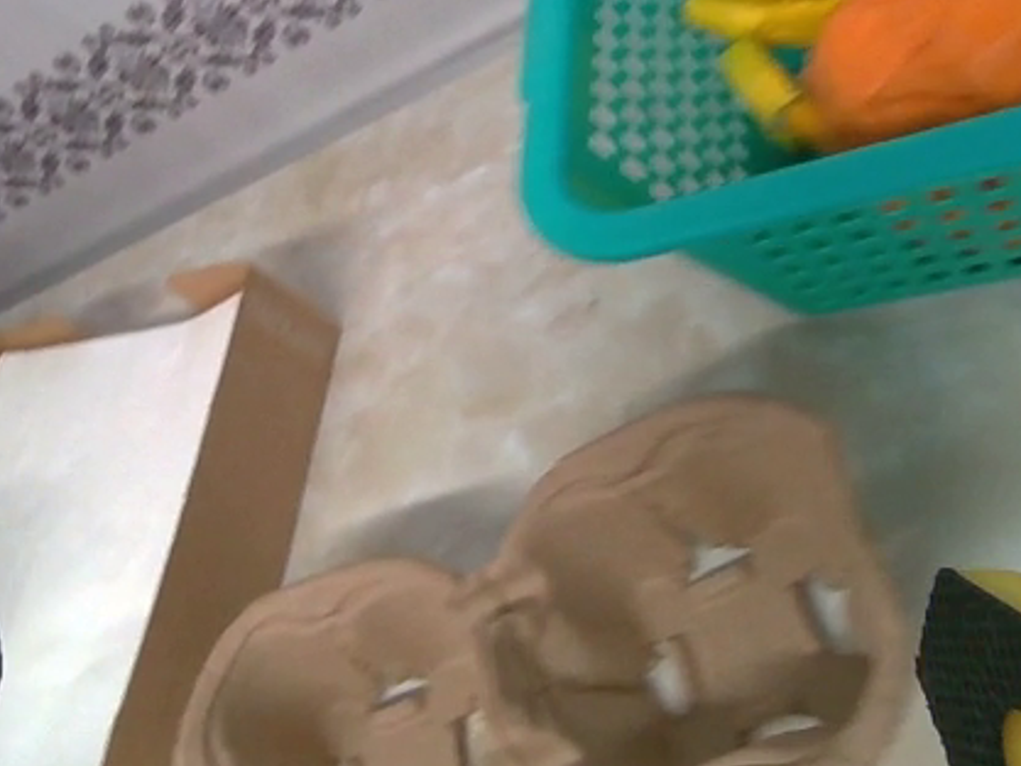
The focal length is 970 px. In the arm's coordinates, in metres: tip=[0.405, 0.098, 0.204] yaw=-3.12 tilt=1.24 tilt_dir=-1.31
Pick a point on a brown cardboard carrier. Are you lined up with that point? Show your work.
Brown cardboard carrier: pixel (676, 654)
Spot straight below the gripper: below the image
Offset right in the image ≈ -0.055 m
Offset up in the image ≈ 0.057 m
Image right, in the arm's axes = (cos(yaw), sin(yaw)) = (cos(-3.12), sin(-3.12)) = (-1.000, -0.022)
Image up, in the arm's axes = (-sin(yaw), cos(yaw)) = (0.022, -1.000)
Move = offset right × image right + offset up × image up = -0.055 × (-1.000, -0.022) + 0.057 × (0.022, -1.000) = (0.056, -0.056) m
New position = tip + move = (0.405, 0.098) + (0.056, -0.056) = (0.461, 0.042) m
Length of the move = √(0.056² + (-0.056)²) = 0.079 m
Lined up (within 0.02 m)? 0.079 ≥ 0.02, so no
